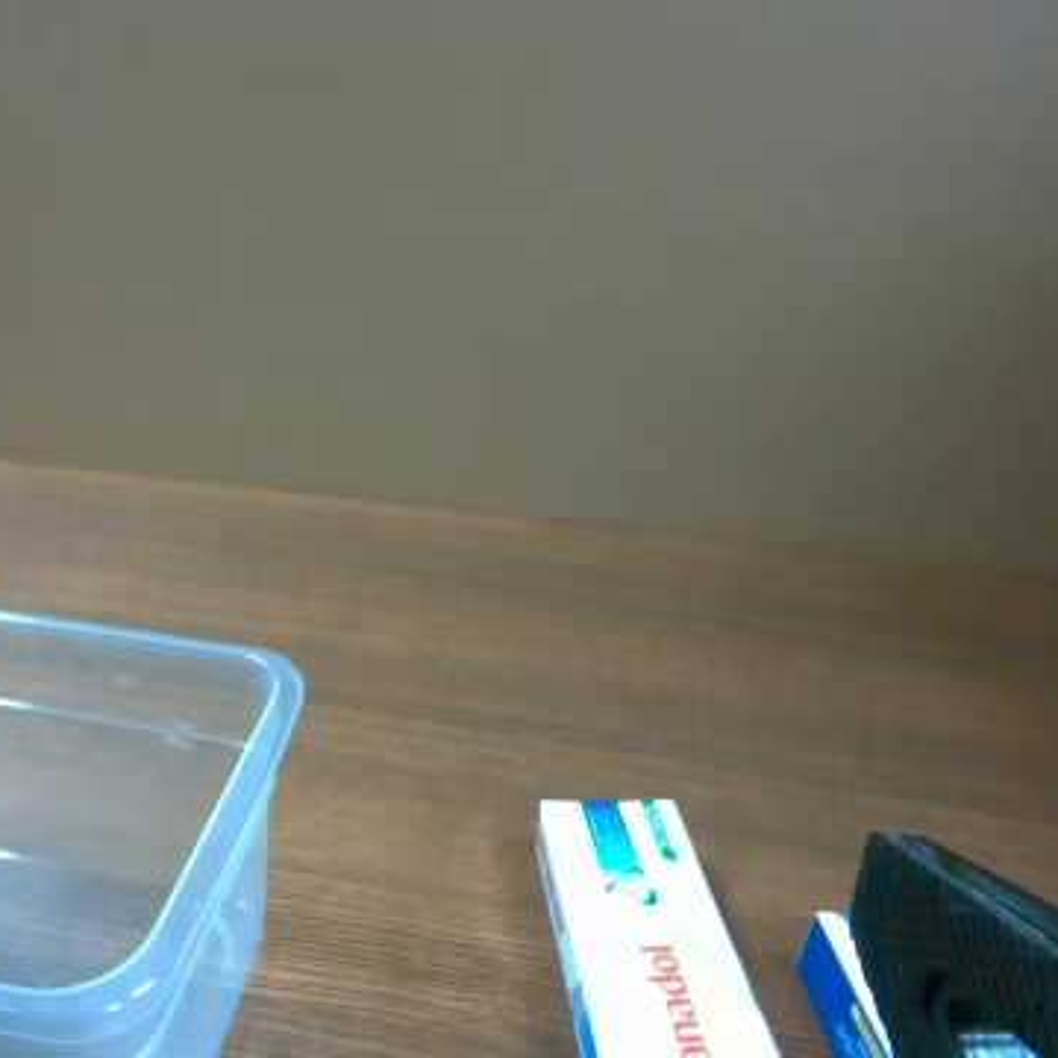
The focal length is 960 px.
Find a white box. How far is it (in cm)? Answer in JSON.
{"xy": [656, 983], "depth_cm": 28.5}
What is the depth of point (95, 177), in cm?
57.4
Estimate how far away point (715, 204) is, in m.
0.537
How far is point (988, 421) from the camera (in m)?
0.572
